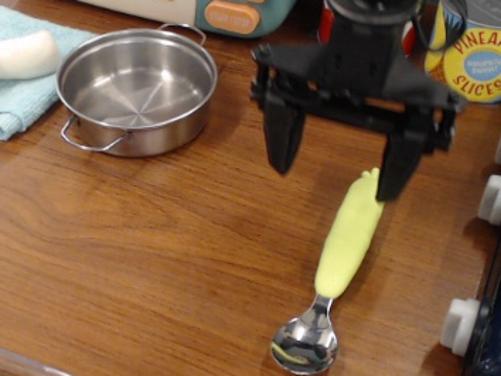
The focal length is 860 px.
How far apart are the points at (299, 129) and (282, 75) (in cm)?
4.2
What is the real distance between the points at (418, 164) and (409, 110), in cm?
2.7
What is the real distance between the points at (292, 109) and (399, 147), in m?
0.055
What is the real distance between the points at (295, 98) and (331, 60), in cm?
3.4
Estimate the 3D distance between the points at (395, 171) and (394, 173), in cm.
0.1
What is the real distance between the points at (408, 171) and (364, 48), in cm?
7.0
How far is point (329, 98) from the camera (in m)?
0.424
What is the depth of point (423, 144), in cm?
40.5
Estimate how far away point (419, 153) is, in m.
0.409
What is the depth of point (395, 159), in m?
0.417
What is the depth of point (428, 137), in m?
0.403
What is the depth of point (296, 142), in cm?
46.1
